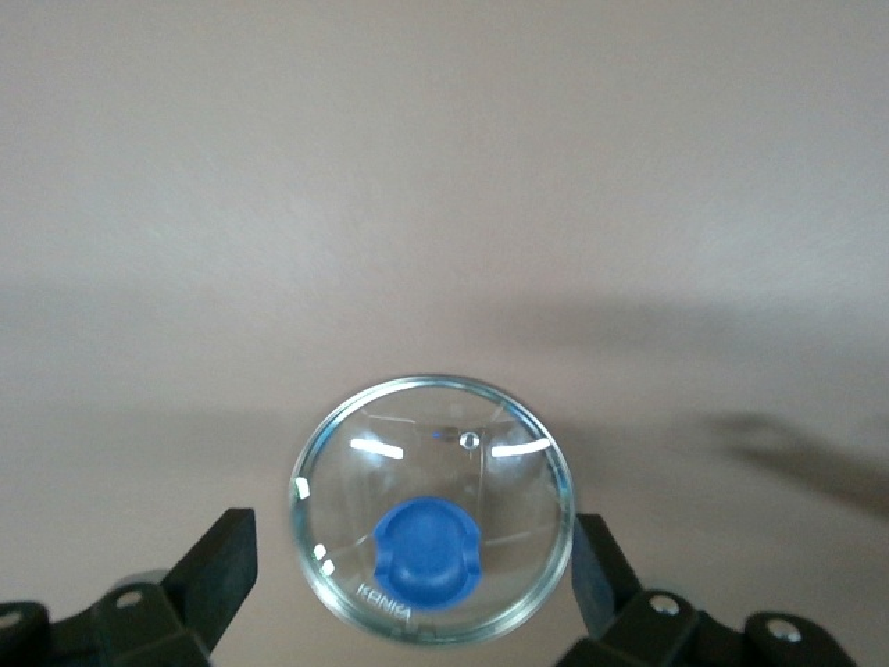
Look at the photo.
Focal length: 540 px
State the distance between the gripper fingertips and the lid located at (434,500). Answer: approximately 121 mm
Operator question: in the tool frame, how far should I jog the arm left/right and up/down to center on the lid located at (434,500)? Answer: right by 2 mm, then down by 33 mm
